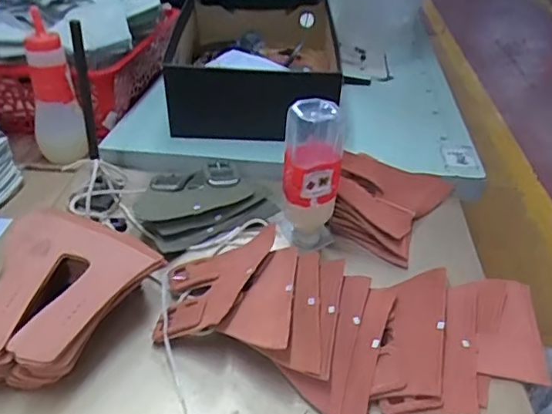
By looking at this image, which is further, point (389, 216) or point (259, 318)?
point (389, 216)

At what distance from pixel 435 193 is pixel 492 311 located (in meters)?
0.215

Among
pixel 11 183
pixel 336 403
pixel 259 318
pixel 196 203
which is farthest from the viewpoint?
pixel 11 183

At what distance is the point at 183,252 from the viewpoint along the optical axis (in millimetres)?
622

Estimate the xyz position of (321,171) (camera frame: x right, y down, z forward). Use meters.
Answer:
(0.047, -0.037, 0.566)

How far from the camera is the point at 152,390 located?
470mm

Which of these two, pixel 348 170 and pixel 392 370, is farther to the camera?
pixel 348 170

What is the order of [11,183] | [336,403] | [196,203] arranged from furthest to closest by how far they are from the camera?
[11,183] → [196,203] → [336,403]

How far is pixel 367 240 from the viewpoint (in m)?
0.628

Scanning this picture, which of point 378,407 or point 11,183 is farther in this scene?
point 11,183

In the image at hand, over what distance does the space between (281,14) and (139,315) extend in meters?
0.638

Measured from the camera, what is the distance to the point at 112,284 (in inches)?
19.64

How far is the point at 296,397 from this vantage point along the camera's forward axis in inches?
18.29

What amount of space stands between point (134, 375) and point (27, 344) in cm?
9.4

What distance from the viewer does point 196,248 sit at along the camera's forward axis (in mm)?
622

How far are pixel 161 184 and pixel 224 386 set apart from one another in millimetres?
282

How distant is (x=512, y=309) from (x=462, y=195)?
0.212 meters

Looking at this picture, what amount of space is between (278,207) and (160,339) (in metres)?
0.224

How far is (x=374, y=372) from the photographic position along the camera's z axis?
1.527 feet

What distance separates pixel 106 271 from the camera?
0.509 meters

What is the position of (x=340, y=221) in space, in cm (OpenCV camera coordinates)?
(7.6, 1.7, 64.3)

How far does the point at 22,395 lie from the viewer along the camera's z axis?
46.5cm

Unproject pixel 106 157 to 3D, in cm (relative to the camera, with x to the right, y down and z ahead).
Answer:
(-23.4, -6.8, 76.6)
